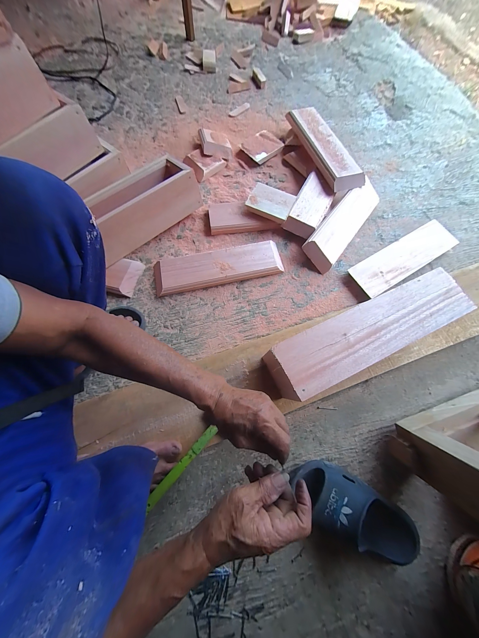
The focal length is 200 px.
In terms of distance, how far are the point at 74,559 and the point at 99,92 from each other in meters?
1.432

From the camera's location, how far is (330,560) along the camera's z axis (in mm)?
419

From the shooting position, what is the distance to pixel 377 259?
62.8cm

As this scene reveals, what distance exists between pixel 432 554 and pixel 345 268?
0.704m

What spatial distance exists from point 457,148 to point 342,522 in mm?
1379

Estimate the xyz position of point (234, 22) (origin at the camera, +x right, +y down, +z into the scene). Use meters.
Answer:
(-0.025, -1.660, 1.129)

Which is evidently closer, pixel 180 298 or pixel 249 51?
pixel 180 298

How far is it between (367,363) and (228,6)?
6.479 ft

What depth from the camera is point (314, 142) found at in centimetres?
69.8

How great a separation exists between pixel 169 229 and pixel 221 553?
0.740m

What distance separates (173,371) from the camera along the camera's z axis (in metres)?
0.293

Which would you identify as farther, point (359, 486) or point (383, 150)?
point (383, 150)

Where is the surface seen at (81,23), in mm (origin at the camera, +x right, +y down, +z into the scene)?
(-790, -1480, 1010)

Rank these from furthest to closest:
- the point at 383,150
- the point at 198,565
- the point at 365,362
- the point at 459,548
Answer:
the point at 383,150 > the point at 459,548 > the point at 365,362 > the point at 198,565

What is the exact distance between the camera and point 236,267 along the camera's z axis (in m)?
0.598

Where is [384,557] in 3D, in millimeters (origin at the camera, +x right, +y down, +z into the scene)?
(294, 482, 408)

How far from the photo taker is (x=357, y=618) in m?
0.398

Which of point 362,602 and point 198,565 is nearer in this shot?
point 198,565

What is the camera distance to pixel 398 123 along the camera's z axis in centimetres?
86.9

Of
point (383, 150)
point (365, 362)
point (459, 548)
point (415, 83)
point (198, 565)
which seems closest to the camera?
point (198, 565)

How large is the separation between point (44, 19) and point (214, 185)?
1389 mm

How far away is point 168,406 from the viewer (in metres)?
0.476

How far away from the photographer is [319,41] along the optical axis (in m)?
1.070
